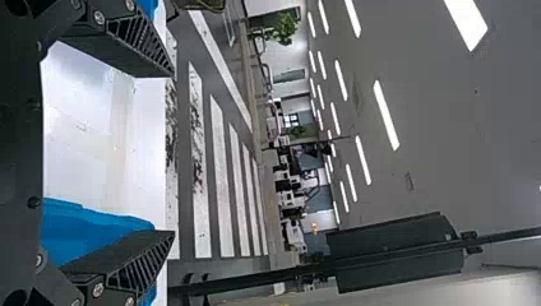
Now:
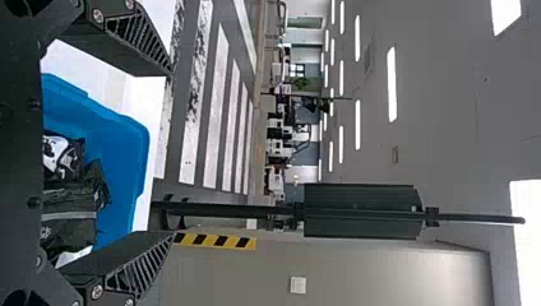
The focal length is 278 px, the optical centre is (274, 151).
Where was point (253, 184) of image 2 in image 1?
[272, 242]
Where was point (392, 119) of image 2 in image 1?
[395, 147]
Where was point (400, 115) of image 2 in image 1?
[402, 142]
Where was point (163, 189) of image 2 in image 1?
[181, 270]
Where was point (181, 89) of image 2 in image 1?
[184, 164]
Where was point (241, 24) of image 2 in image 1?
[230, 91]
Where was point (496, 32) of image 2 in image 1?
[470, 48]
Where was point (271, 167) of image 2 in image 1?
[286, 220]
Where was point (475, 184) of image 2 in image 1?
[502, 195]
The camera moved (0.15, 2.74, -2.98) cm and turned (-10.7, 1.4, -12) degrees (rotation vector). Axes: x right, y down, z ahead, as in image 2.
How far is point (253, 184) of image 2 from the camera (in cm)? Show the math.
In image 1: (272, 242)
Lens distortion: small
Without the rotation = (272, 242) rotated by (10.7, -1.4, 12) degrees = (253, 185)
Disparity in y = 185 − 184 = 1 px, too small to triangulate
Depth ≈ 720.8 cm
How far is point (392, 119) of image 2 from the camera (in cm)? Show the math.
In image 1: (395, 147)
Lens distortion: small
Without the rotation = (395, 147) rotated by (10.7, -1.4, 12) degrees = (392, 120)
Disparity in y = 120 − 119 = 1 px, too small to triangulate
Depth ≈ 453.1 cm
